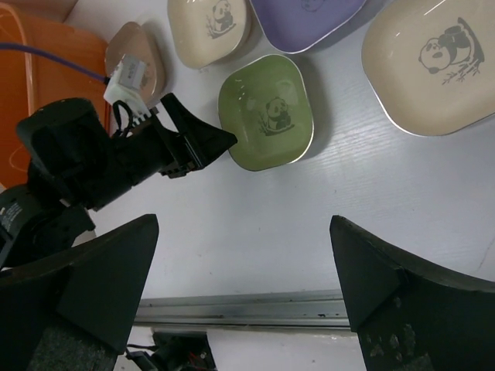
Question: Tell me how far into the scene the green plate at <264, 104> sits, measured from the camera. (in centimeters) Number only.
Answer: 44.2

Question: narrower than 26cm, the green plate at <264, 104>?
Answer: yep

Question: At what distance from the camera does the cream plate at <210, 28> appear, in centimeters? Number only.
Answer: 46.8

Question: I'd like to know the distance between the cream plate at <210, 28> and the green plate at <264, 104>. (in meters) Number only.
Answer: 0.152

